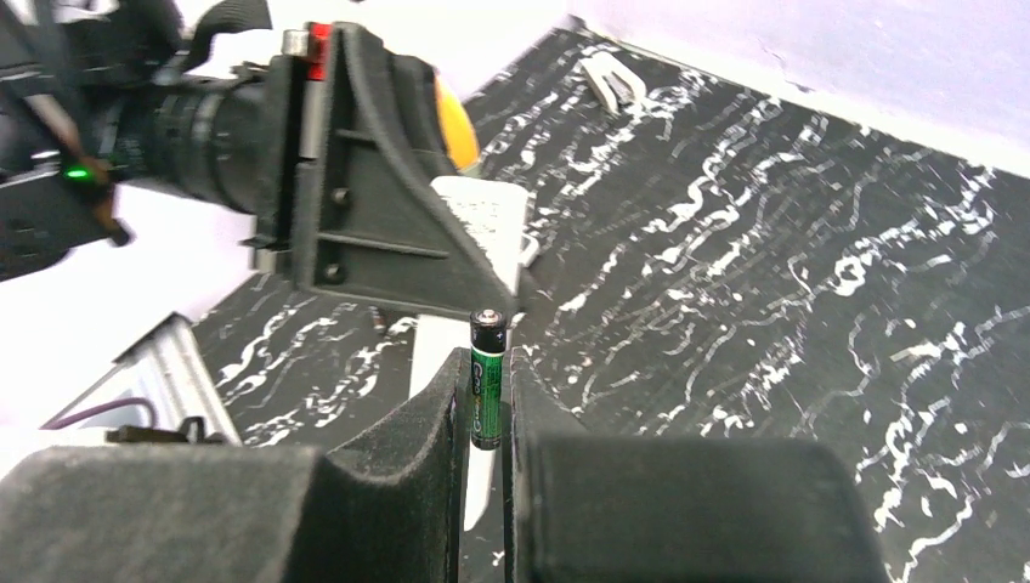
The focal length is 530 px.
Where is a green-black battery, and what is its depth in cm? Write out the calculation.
Position in the image: (487, 318)
Endpoints: (488, 310), (490, 449)
Apparent size = √((490 − 488)² + (449 − 310)²) = 139 px
Real size ≈ 3.8 cm
Depth = focal length × real size ÷ apparent size = 530 × 3.8 ÷ 139 = 14.5 cm
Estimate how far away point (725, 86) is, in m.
0.652
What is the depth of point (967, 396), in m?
0.394
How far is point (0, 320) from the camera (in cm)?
57.6
